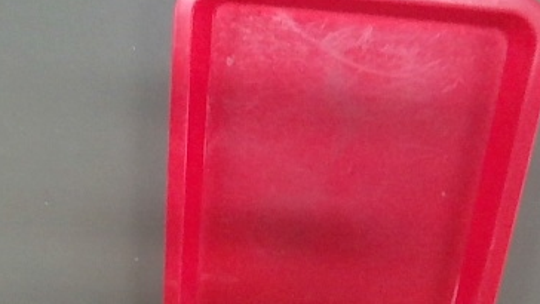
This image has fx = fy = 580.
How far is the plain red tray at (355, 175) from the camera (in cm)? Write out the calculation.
True span ≈ 26.4 cm
Edge pixels: (168, 170), (518, 201)
Span in pixels = √((518 - 168)² + (201 - 170)²) = 351 px
Distance = focal length × true span / span in pixels = 580 × 26.4 / 351 = 43.6 cm
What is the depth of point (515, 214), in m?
0.431
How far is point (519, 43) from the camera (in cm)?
40.5
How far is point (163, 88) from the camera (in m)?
0.447
